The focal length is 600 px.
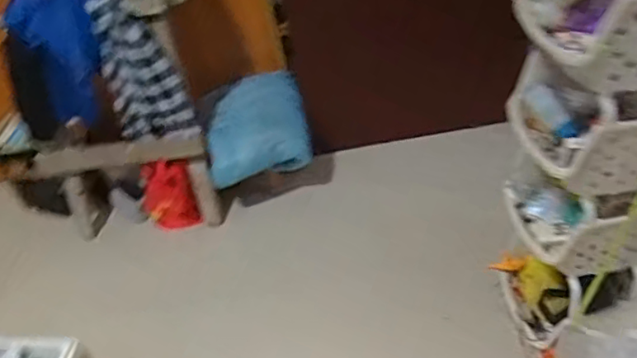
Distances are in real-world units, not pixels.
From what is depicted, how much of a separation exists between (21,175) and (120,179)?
1.161 feet

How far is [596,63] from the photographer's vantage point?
92.3 centimetres

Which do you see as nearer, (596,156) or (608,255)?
(596,156)

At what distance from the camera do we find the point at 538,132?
119.4 centimetres

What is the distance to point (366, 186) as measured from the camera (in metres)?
2.12

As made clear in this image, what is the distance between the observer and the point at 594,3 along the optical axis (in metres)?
1.05

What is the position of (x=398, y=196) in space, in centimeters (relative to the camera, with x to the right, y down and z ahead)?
(29.4, 6.4, 207.9)

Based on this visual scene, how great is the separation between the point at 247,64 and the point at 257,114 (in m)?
0.35

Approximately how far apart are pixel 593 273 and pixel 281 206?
1175 millimetres

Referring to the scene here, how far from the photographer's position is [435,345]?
1500 millimetres

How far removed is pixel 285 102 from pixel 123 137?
0.50 meters

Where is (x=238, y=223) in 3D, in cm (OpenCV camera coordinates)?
(-25.7, 15.9, 213.5)

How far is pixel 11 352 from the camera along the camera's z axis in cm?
146.4

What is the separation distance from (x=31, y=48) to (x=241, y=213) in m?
0.77

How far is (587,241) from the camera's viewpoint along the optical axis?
3.733ft

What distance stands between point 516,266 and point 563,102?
52.0 centimetres

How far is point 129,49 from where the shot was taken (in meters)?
1.76

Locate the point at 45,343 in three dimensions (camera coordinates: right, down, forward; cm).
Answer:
(-61.2, 38.5, 149.2)

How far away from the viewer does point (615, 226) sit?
1118mm
